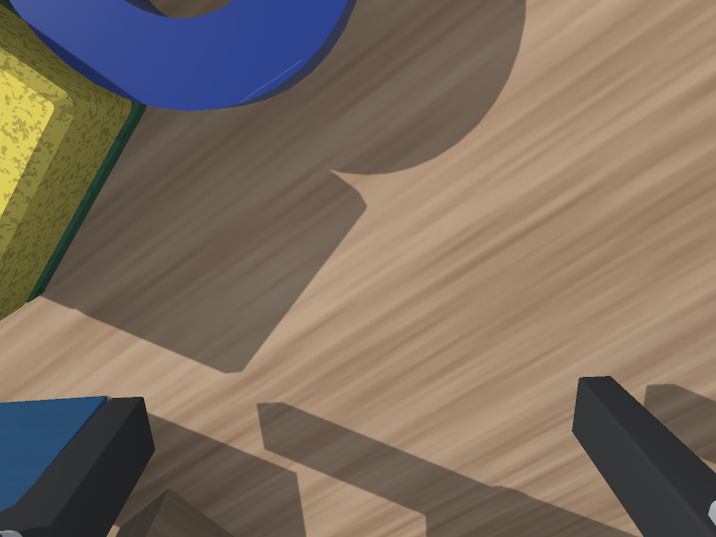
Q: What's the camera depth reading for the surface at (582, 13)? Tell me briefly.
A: The surface at (582, 13) has a depth from the camera of 0.094 metres.
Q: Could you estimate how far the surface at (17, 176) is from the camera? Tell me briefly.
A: In this image, the depth of the surface at (17, 176) is roughly 0.075 metres.
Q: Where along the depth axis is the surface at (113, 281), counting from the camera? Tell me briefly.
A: The surface at (113, 281) lies at roughly 0.114 metres from the camera.
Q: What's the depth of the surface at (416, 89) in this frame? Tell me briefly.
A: The surface at (416, 89) has a depth from the camera of 0.099 metres.
